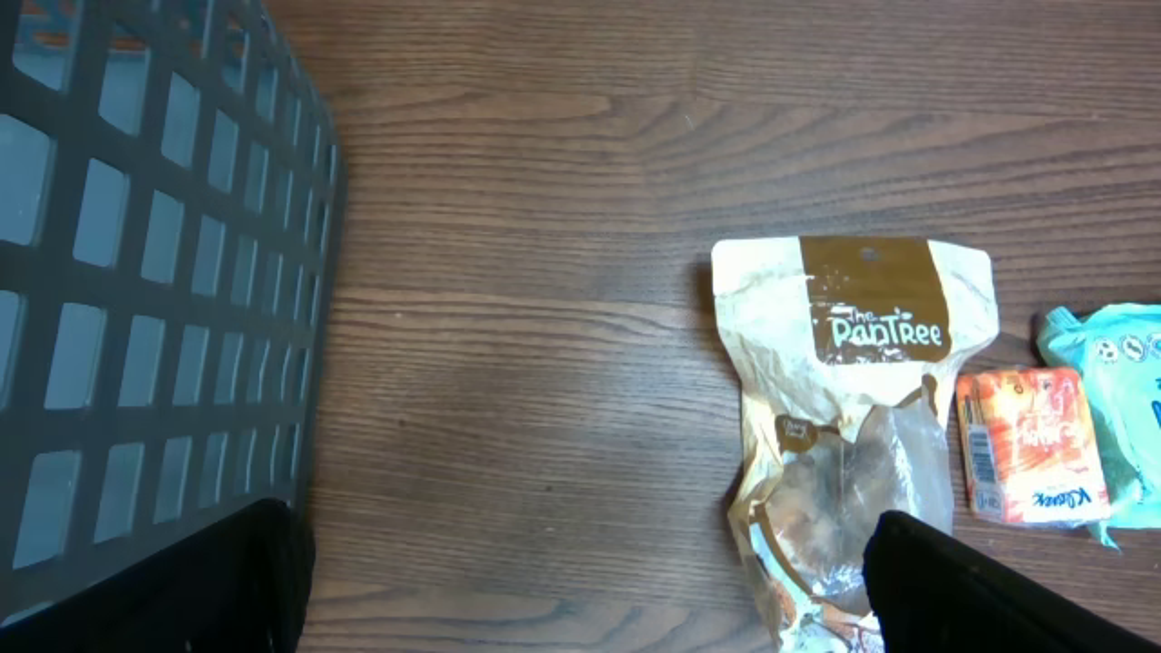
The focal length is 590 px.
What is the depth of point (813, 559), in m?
0.269
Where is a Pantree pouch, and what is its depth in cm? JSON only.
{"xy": [857, 316], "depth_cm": 28.0}
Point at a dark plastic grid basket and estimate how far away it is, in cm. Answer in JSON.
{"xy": [175, 173], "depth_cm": 17.6}
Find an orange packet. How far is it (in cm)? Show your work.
Pixel: (1025, 419)
Edges: (1022, 370), (1042, 522)
Span in pixels = √((1042 − 1022)² + (522 − 370)²) = 153 px
Real span ≈ 7.5 cm
Depth = focal length × real span / span in pixels = 590 × 7.5 / 153 = 28.9 cm
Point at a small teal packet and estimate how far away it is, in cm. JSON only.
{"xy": [1107, 345], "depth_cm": 29.9}
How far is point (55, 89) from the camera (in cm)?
13.3
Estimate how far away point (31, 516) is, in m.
0.138
